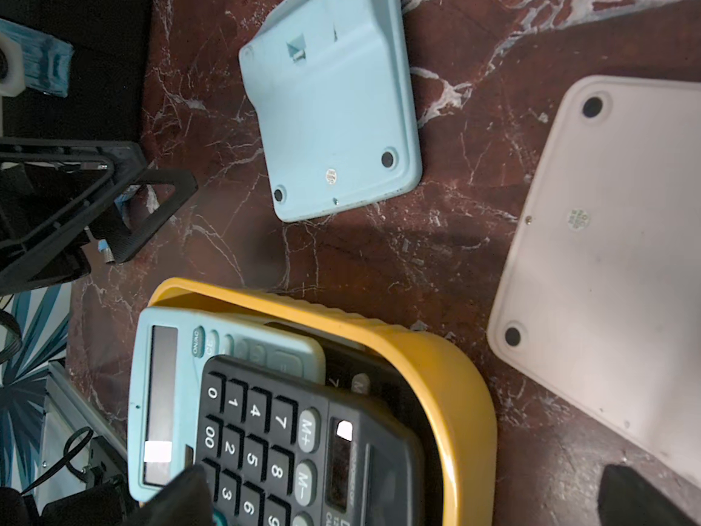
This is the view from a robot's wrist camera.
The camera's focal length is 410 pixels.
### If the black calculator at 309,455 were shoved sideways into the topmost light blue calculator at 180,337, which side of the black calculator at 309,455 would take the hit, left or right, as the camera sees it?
left

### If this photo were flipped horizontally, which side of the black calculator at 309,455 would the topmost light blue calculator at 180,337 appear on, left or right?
right

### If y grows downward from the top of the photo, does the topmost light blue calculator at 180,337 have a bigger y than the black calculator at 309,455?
no

